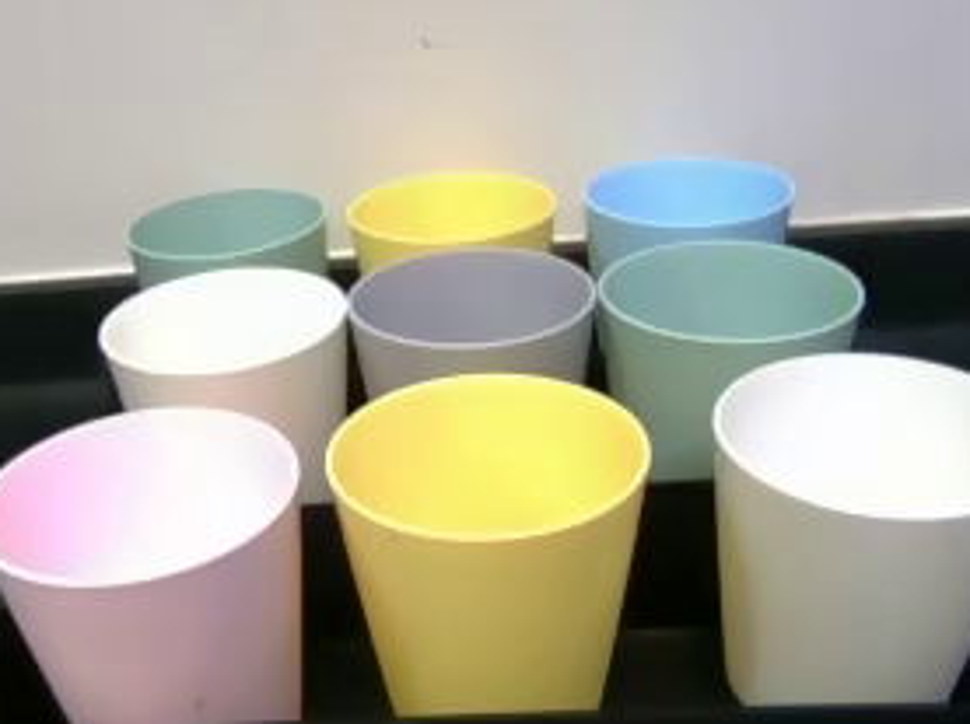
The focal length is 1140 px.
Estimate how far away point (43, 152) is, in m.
0.464
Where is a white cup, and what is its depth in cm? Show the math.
Position in the image: (887, 456)
Edge pixels: (884, 358), (884, 701)
Size in pixels = 701 − 358 = 343 px
True size ≈ 8.1 cm
Depth = focal length × true size / size in pixels = 1140 × 8.1 / 343 = 26.9 cm
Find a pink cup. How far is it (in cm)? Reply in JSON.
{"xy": [138, 512], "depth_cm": 28.7}
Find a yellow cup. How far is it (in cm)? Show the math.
Position in the image: (488, 463)
Edge pixels: (484, 375), (499, 710)
Size in pixels = √((499 − 484)² + (710 − 375)²) = 335 px
True size ≈ 8.6 cm
Depth = focal length × true size / size in pixels = 1140 × 8.6 / 335 = 29.3 cm
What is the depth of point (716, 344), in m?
0.303
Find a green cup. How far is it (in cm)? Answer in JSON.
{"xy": [723, 306], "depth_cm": 35.8}
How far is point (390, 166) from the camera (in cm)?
46.1
